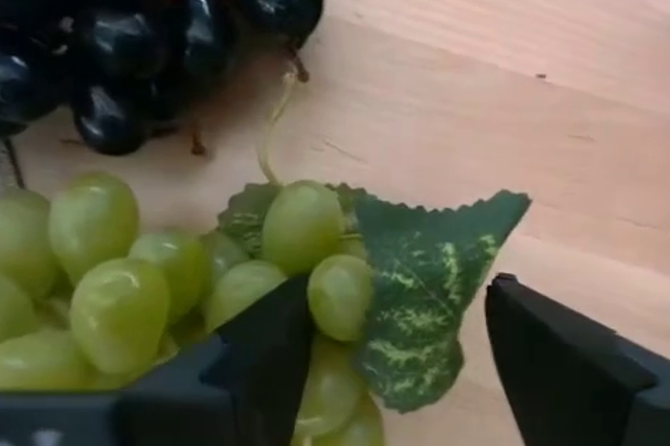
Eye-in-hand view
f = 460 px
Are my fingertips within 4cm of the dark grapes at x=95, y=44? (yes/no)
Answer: no
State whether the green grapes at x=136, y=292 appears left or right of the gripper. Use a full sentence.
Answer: In the photo, the green grapes at x=136, y=292 are found to the left of the gripper.
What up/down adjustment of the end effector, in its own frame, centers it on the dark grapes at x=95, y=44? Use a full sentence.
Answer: The TCP, moving up or down in the gripper frame to center on the dark grapes at x=95, y=44, needs to go 5.6cm up.
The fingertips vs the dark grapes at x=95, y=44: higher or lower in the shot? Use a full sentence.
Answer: The fingertips are lower in the shot.
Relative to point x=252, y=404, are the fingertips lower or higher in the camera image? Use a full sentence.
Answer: The fingertips are higher in the camera image.
